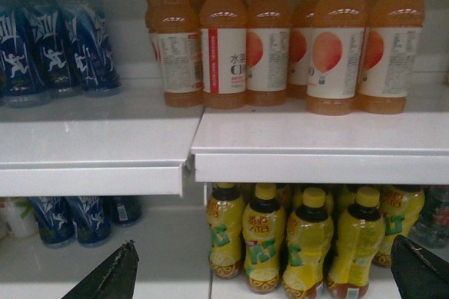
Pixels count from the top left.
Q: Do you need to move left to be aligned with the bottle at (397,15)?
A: no
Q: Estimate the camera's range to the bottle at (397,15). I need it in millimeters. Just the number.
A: 362
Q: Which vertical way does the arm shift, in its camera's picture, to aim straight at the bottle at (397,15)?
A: up
